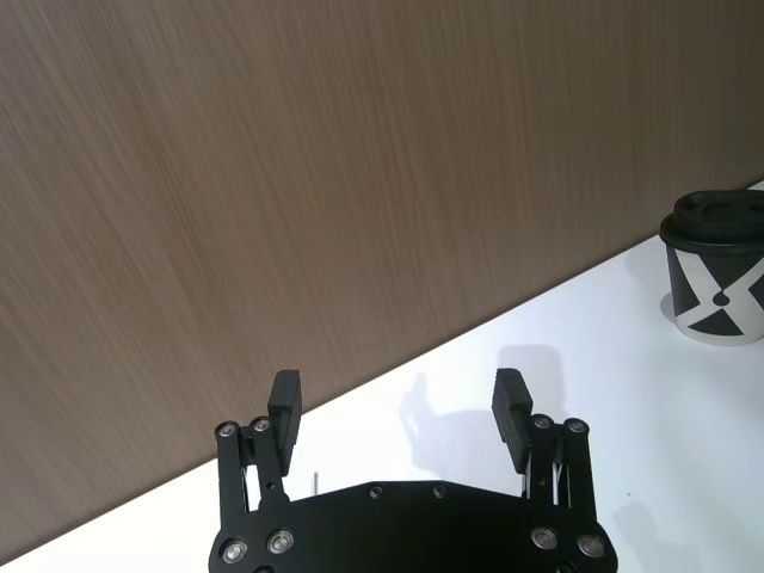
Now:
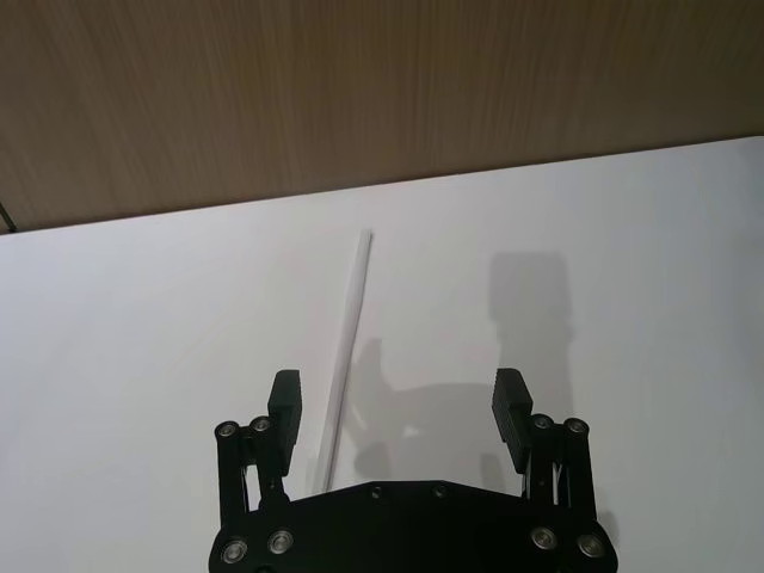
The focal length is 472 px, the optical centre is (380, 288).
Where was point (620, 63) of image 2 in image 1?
[490, 238]
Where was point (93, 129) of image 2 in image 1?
[28, 459]
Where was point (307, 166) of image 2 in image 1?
[245, 416]
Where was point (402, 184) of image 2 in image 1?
[339, 399]
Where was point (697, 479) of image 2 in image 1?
out of view
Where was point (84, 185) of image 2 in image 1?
[25, 513]
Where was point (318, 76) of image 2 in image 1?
[231, 341]
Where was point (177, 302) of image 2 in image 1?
out of view
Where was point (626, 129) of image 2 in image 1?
[521, 281]
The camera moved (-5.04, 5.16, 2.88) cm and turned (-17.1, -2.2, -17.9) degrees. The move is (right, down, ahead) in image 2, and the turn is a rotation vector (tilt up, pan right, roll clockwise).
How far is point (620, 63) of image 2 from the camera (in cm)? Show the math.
Match in image 1: (490, 238)
Lens distortion: small
Without the rotation = (490, 238) rotated by (17.1, 2.2, 17.9) degrees = (551, 131)
Shift in x = 551 - 620 = -69 px
Pixels from centre = 551 - 380 = 171 px
Depth = (focal length * move right - pixels from centre * move ahead) / shift = (472 * (-5.04) - 171 * 2.88) / (-69) = (-2378.88 - 492.48) / (-69) = -2871.36 / (-69) = 41.6 cm
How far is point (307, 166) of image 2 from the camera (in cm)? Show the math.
Match in image 1: (245, 416)
Lens distortion: small
Without the rotation = (245, 416) rotated by (17.1, 2.2, 17.9) degrees = (257, 231)
Shift in y = 231 - 166 = 65 px
Pixels from centre = 231 - 288 = -57 px
Depth = (focal length * move down - pixels from centre * move ahead) / shift = (472 * 5.16 - (-57) * 2.88) / 65 = (2435.52 - (-164.16)) / 65 = 2599.68 / 65 = 40.0 cm
